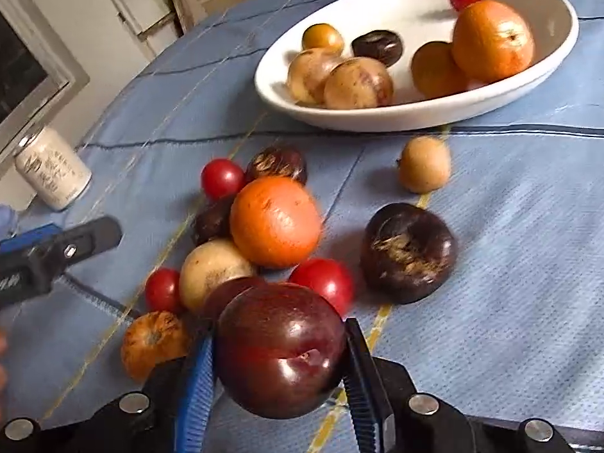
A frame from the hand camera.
In the frame, the pale round fruit at (x=214, y=268) relative to the dark wrinkled fruit at (x=406, y=252) is on the left.
Measured along the camera's axes, the move that sends the dark plum at (x=281, y=351) to where the white bowl at (x=521, y=88) is comes to 12.9 cm right, 10.7 cm up and 7.4 cm forward.
The white bowl at (x=521, y=88) is the target; the vertical direction the dark wrinkled fruit at (x=406, y=252) needs to travel in the image is up.
The vertical direction in the picture that takes the pale round fruit at (x=214, y=268) to the white bowl at (x=521, y=88) is up.
Pushing the dark plum at (x=281, y=351) to the dark wrinkled fruit at (x=406, y=252) moves it, in depth from the camera, farther
Pushing the dark plum at (x=281, y=351) to the pale round fruit at (x=214, y=268) moves it, in depth from the camera, farther
